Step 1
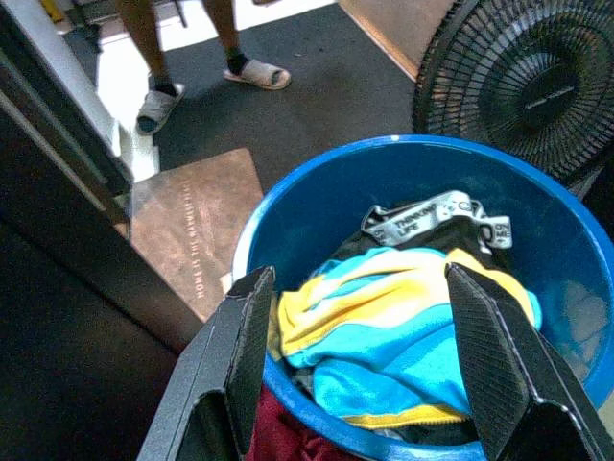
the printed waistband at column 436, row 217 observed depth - 439 mm
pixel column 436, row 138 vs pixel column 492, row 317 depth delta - 328 mm
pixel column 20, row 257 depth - 233 mm
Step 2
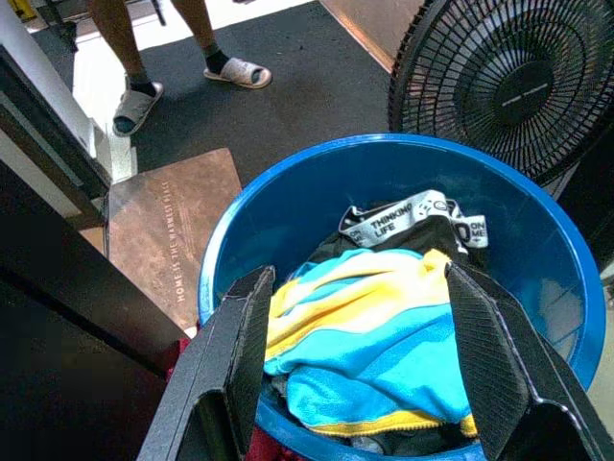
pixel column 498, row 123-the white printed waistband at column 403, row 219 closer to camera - The white printed waistband at column 403, row 219
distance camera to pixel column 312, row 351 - 329 mm
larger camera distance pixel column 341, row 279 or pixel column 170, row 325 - Pixel column 170, row 325
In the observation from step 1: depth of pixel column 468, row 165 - 410 mm
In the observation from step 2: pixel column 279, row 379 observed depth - 361 mm
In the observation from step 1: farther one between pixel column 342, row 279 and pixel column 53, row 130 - Pixel column 53, row 130
